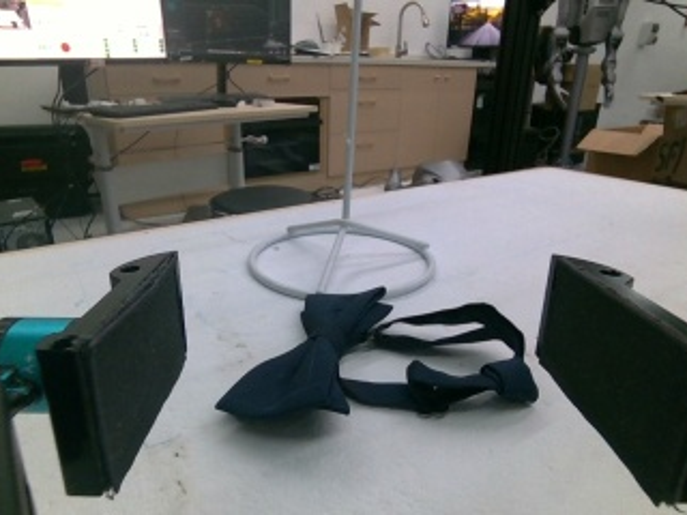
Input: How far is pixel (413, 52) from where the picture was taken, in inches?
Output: 136
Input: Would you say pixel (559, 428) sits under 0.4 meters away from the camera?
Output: yes
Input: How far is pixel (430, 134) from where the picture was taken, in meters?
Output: 3.48
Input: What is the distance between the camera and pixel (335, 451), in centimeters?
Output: 18
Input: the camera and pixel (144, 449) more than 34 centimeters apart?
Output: no
